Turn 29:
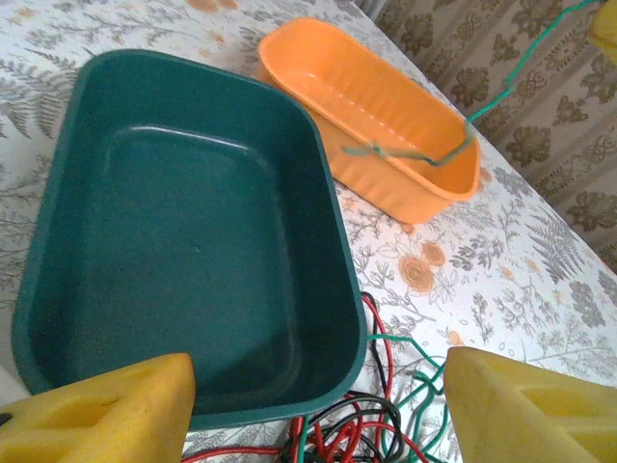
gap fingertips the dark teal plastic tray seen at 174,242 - 7.6 in.
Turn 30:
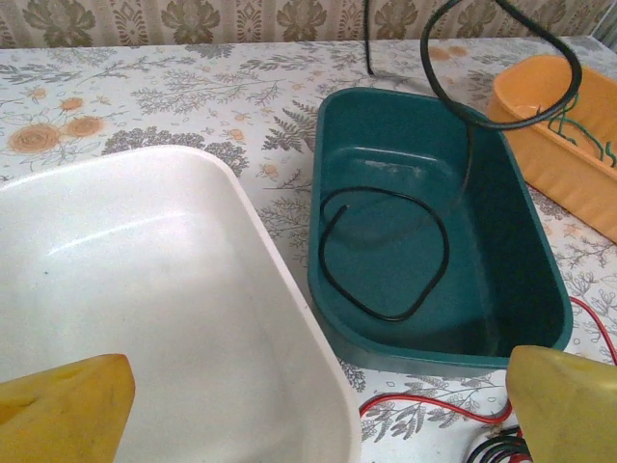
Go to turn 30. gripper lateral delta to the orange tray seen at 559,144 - 8.6 in to the right.
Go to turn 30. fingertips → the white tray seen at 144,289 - 8.2 in.
